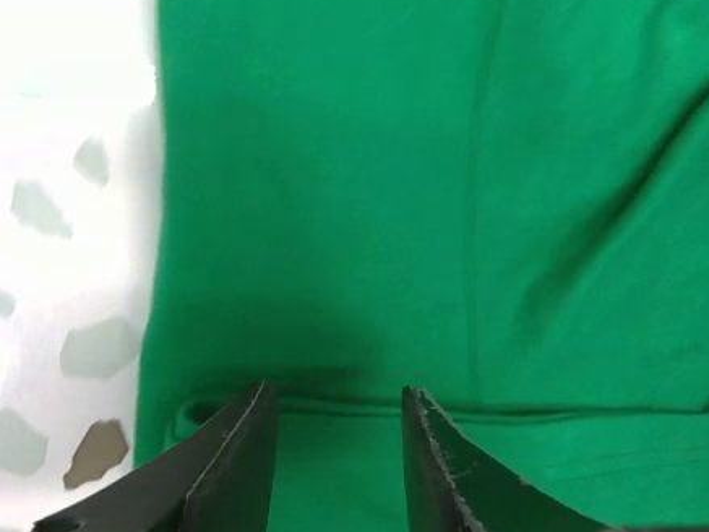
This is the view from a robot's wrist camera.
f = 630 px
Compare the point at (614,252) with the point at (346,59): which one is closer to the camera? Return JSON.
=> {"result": "point at (346,59)"}
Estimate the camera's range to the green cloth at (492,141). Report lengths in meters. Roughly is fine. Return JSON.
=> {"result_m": 0.18}
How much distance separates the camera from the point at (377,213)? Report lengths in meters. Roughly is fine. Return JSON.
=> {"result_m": 0.17}
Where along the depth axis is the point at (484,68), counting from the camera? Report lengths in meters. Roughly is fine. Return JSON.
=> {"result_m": 0.17}
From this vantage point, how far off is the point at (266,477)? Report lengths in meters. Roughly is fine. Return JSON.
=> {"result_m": 0.13}
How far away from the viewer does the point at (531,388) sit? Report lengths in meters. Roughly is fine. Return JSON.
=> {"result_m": 0.20}
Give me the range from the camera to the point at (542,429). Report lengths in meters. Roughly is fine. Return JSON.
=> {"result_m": 0.20}
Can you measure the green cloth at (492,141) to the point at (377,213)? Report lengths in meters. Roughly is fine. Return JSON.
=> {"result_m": 0.04}
